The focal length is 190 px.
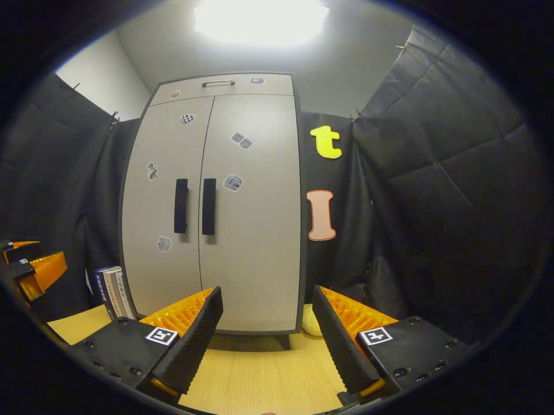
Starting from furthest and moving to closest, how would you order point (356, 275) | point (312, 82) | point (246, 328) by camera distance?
point (312, 82)
point (356, 275)
point (246, 328)

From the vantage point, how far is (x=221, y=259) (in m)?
0.39

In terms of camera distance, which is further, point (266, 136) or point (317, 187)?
point (317, 187)

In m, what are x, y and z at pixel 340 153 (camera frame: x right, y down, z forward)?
(0.388, -0.371, 1.039)

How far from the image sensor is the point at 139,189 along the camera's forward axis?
15.33 inches

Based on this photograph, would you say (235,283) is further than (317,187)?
No

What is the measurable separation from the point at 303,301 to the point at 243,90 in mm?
679

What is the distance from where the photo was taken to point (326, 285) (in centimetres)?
92.2

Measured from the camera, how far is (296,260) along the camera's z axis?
0.41 metres

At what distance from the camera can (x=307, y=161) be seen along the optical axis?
3.350ft

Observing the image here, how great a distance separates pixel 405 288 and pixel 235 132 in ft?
3.06

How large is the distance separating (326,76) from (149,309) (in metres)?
2.01

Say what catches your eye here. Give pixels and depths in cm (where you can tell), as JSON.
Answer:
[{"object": "tall grey double-door shoe cabinet", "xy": [213, 207], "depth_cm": 37.9}, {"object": "wooden tabletop", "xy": [256, 374]}]

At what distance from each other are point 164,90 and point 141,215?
0.49 m

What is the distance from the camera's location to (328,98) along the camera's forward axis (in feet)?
3.71

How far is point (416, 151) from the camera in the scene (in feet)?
1.63

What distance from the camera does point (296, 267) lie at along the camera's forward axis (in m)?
0.40

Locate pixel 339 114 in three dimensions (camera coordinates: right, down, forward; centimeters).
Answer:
(44.1, -74.1, 110.5)
